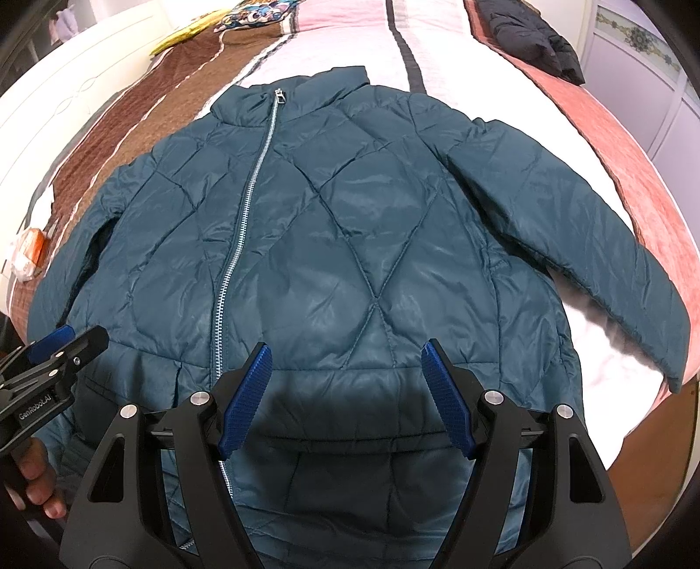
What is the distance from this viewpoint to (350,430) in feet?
0.439

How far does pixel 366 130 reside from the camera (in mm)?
239

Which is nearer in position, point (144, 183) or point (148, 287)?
point (148, 287)

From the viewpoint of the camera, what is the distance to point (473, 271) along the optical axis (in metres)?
0.167

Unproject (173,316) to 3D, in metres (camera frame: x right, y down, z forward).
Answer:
(-0.141, 0.026, 0.180)

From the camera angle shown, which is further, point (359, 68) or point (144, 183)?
point (359, 68)

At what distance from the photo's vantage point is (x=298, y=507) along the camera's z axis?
120 mm

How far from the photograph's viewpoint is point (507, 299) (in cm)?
15.9

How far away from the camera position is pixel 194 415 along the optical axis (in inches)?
2.49

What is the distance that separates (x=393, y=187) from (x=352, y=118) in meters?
0.119

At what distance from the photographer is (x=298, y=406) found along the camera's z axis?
0.143 m

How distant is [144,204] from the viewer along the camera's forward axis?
250 mm

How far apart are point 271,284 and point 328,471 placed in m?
0.127

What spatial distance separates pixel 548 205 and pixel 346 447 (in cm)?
22.7

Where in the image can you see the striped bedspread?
(350, 34)

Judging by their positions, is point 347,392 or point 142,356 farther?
point 142,356

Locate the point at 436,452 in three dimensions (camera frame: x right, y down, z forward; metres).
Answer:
(0.049, 0.095, 0.122)

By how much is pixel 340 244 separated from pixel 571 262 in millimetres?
174
